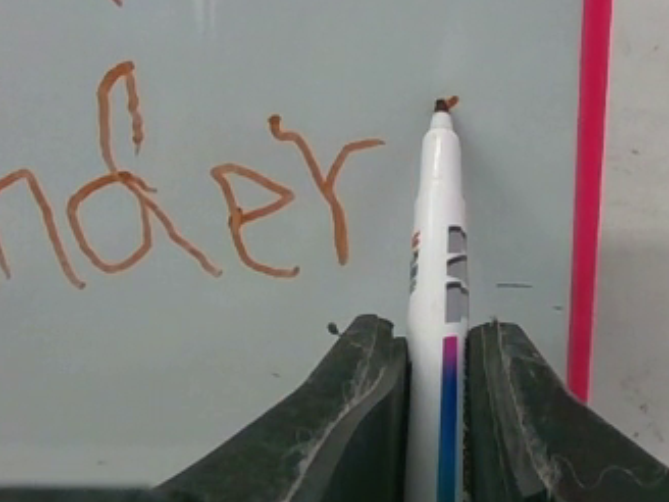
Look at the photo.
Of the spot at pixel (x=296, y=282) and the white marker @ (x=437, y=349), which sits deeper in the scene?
spot at pixel (x=296, y=282)
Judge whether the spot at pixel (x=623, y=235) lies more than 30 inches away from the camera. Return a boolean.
False
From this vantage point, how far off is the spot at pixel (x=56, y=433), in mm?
278
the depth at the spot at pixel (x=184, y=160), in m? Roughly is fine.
0.22
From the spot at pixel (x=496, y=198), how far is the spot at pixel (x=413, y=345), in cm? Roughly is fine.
9
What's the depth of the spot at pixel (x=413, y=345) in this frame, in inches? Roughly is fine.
5
